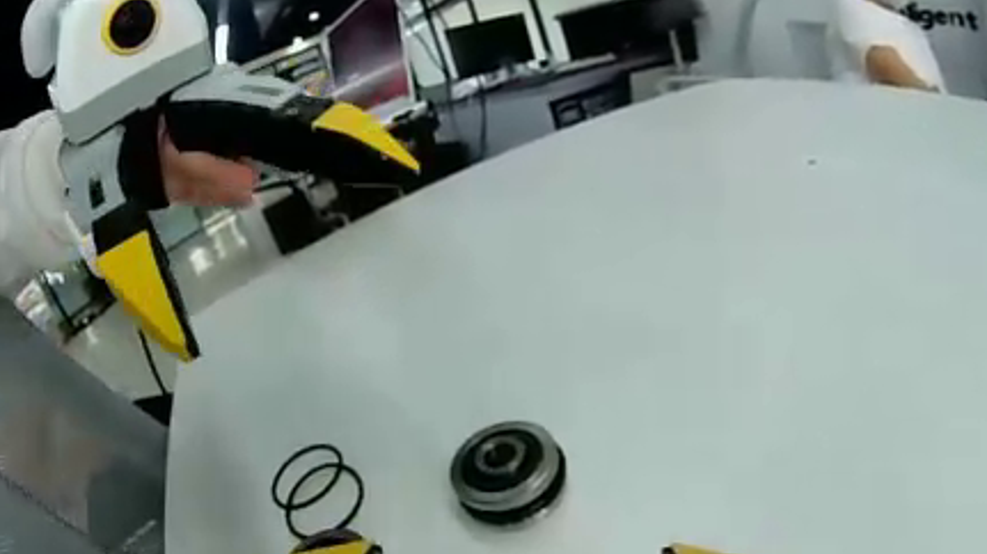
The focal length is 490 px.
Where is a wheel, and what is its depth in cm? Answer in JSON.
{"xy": [509, 468], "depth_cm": 16.6}
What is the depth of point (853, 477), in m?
0.134
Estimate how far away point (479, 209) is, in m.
0.511
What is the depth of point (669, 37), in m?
2.147
